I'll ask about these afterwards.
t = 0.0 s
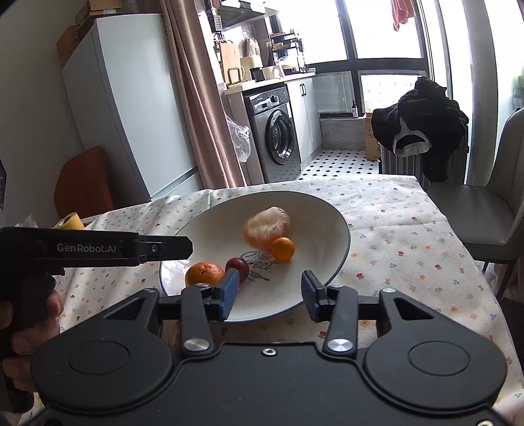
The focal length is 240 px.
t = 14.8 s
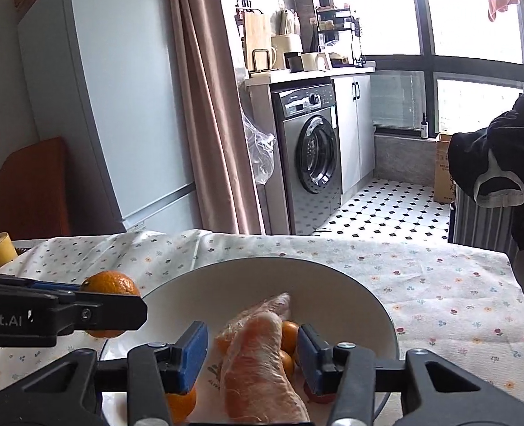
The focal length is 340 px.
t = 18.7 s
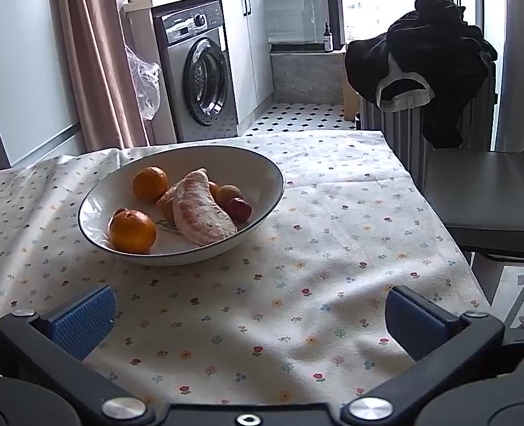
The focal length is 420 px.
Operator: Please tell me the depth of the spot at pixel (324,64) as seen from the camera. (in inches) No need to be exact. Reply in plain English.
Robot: Its depth is about 104 inches.
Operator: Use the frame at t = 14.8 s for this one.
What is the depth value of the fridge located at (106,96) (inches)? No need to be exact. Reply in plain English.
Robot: The depth is 34 inches.
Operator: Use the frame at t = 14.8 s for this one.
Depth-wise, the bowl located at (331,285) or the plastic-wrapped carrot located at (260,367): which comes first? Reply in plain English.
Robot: The plastic-wrapped carrot sits closer.
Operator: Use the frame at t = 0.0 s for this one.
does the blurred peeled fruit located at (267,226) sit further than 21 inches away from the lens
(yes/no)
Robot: no
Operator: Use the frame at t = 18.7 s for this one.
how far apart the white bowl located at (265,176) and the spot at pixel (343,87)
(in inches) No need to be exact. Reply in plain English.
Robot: Around 87 inches, point to point.
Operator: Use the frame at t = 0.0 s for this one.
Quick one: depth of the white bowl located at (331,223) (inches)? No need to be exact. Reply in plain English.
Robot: It's about 10 inches away.
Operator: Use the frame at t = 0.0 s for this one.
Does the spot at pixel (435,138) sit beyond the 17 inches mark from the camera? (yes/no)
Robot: yes
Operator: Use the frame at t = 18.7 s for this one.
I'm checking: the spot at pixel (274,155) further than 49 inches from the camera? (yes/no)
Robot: no
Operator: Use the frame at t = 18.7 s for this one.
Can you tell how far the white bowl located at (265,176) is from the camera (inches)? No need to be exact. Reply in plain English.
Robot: Close to 17 inches.
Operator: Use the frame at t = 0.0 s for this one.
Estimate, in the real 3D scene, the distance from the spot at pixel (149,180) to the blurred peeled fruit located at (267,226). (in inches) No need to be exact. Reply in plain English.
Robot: About 34 inches apart.
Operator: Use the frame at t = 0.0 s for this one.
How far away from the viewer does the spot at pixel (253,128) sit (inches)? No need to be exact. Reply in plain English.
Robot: Somewhere near 61 inches.
